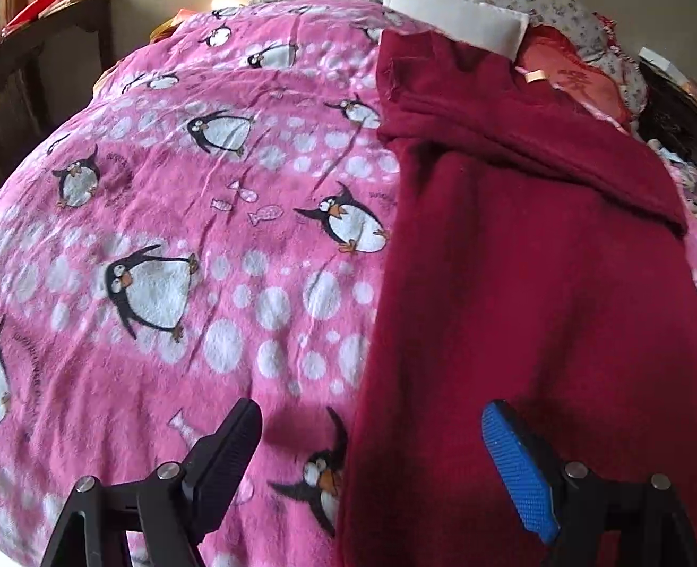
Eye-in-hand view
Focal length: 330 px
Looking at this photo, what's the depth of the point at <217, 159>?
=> 7.8 inches
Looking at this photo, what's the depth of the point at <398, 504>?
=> 4.0 inches
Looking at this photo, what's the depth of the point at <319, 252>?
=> 6.6 inches
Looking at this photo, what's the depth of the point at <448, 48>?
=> 10.4 inches
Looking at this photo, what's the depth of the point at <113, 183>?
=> 6.6 inches
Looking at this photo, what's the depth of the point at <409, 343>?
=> 5.3 inches
